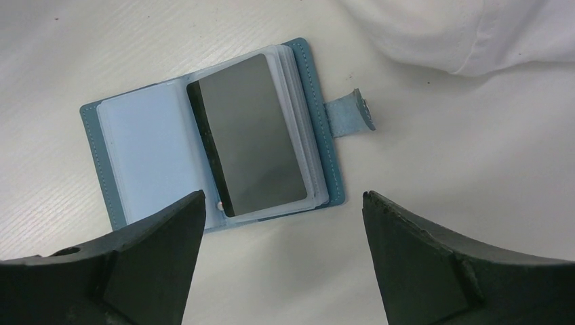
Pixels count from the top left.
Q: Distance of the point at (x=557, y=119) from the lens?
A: 16.4 cm
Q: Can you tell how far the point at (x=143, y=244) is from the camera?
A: 8.4 cm
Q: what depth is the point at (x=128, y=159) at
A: 19.1 cm
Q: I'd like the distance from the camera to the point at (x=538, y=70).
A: 16.3 cm
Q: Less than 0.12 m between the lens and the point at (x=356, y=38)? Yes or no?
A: no
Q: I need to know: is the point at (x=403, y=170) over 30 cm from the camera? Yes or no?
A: no
